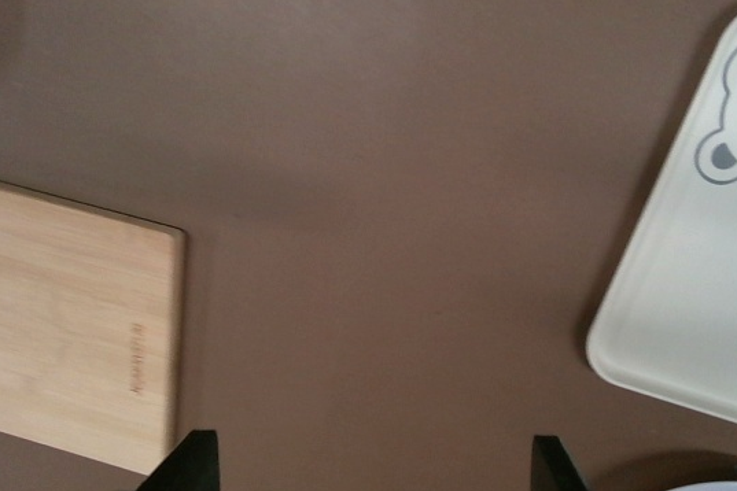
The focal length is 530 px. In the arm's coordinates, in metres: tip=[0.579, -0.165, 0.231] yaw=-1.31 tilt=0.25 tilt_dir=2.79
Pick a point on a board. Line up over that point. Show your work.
Board: at (73, 284)
Where the gripper would land: (441, 255)
Offset right in the picture ~ -0.297 m
Offset up in the picture ~ -0.026 m
Picture right, in the arm's axes = (cos(yaw), sin(yaw)) = (cos(-1.31), sin(-1.31)) = (0.258, -0.966)
Picture up, in the arm's axes = (-sin(yaw), cos(yaw)) = (0.966, 0.258)
Move = offset right * picture right + offset up * picture up = -0.297 * (0.258, -0.966) + (-0.026) * (0.966, 0.258) = (-0.102, 0.280) m
Goal = tip + move = (0.579, -0.165) + (-0.102, 0.280) = (0.477, 0.115) m
Length of the move = sqrt((-0.102)**2 + 0.280**2) = 0.298 m
Lined up to begin with (within 0.02 m)? 0.298 >= 0.02, so no
